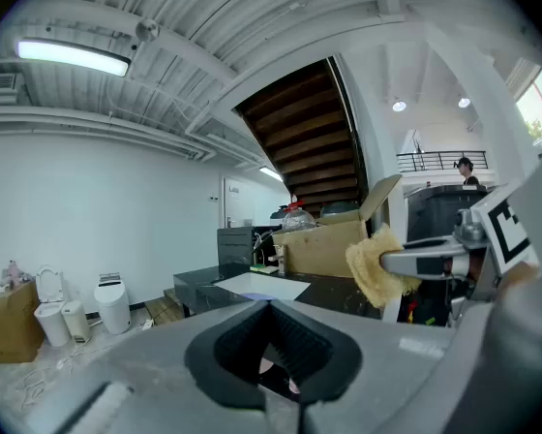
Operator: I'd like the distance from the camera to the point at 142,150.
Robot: I'd say 68.8 in.
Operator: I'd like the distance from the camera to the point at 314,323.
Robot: I'd say 2.6 in.
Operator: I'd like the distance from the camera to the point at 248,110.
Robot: I'd say 68.3 in.
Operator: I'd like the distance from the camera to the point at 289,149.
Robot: I'd say 83.9 in.
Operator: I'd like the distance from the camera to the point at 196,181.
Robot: I'd say 102.6 in.
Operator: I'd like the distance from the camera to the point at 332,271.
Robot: I'd say 27.4 in.
